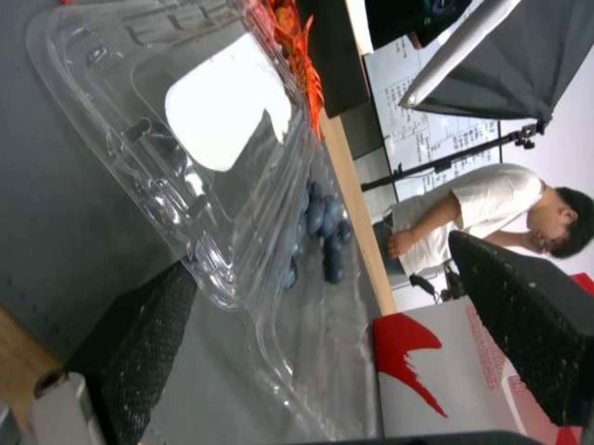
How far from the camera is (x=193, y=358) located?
12.9 cm

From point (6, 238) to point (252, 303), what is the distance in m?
0.116

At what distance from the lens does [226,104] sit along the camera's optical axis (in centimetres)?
20.1

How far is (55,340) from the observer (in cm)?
8.5

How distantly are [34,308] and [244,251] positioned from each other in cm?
10.7

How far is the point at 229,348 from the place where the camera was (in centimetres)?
15.1

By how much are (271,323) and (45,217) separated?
131 millimetres

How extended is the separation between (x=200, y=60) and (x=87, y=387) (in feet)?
0.524

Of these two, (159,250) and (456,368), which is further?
(456,368)

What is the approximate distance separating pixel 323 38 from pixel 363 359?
0.369 metres

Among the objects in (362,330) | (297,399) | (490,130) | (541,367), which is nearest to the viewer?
(541,367)

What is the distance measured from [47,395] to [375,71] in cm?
248.3

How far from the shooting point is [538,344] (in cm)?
7.6

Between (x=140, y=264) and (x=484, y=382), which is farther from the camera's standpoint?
(x=484, y=382)

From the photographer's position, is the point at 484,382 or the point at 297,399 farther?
the point at 484,382

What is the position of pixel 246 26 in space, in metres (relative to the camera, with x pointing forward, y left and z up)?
(0.267, 0.045, 0.133)

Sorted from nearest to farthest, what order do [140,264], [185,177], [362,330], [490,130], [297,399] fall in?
[140,264] < [185,177] < [297,399] < [362,330] < [490,130]

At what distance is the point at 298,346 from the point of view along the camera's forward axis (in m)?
0.223

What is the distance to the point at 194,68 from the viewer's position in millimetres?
176

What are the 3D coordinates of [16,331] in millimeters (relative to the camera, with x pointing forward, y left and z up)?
(78, 74, -21)

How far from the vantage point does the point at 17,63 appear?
90 millimetres

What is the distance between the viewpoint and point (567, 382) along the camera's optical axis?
0.222 feet

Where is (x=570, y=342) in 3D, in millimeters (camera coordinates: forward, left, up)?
(66, -61, -20)
